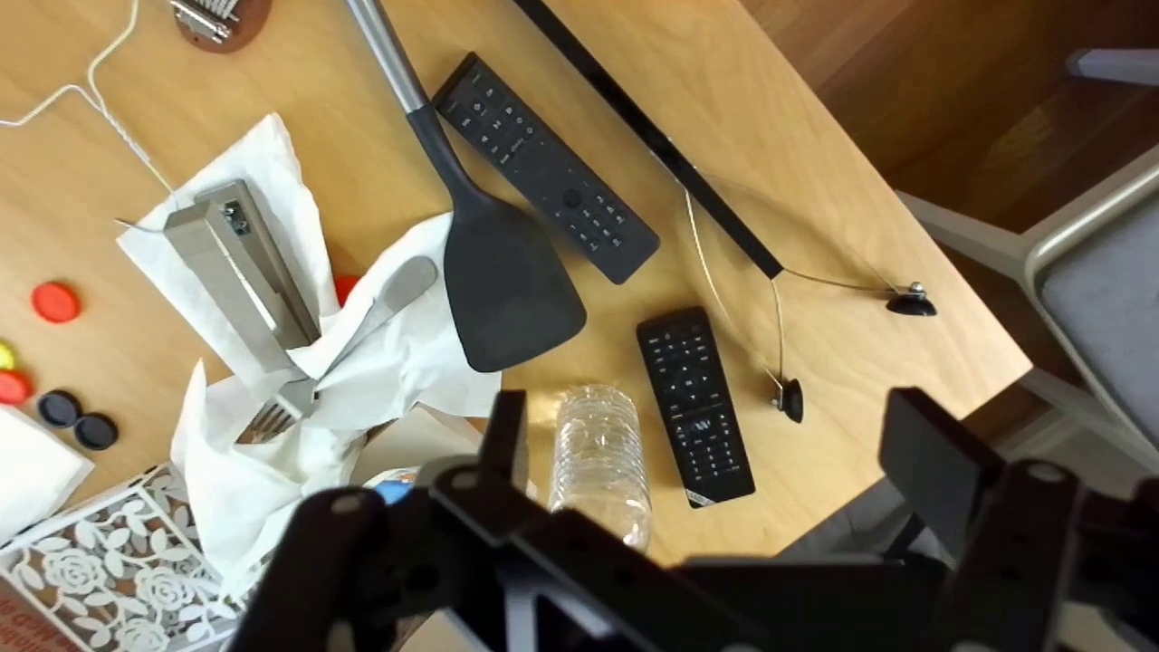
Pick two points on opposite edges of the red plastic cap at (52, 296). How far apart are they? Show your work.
True size: about 3.2 cm
Edge pixels: (45, 282), (65, 322)
Size in the image = sqrt((65 - 45)^2 + (322 - 282)^2) = 45 px
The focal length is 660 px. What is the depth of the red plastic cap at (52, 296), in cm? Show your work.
Distance = focal length * true size / size in the image = 660 * 3.2 / 45 = 46.9 cm
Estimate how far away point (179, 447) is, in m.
0.534
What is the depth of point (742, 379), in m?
0.523
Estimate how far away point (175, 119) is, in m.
0.462
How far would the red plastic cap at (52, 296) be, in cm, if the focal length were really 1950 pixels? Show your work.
Distance = focal length * true size / size in the image = 1950 * 3.2 / 45 = 138.7 cm
